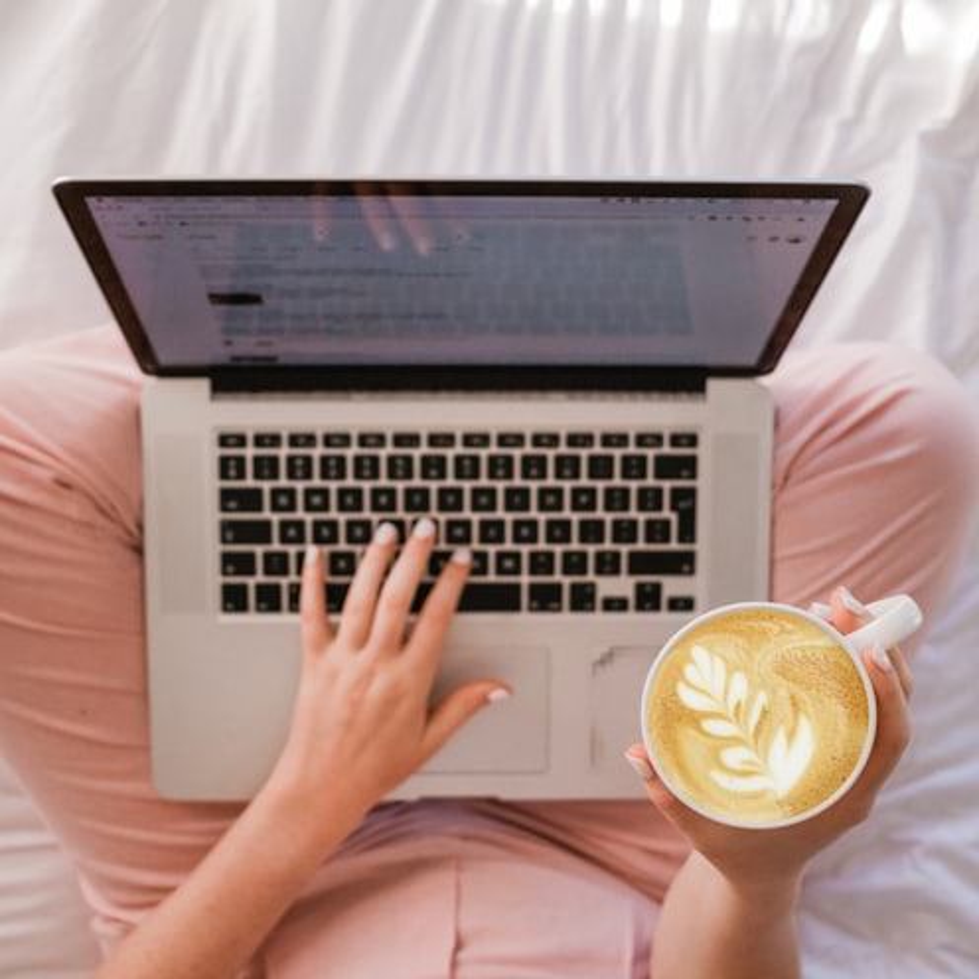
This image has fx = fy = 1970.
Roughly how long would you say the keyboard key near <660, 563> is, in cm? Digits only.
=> 3.7
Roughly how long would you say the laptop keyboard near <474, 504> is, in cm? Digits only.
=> 25.9
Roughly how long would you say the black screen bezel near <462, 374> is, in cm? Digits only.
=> 39.6
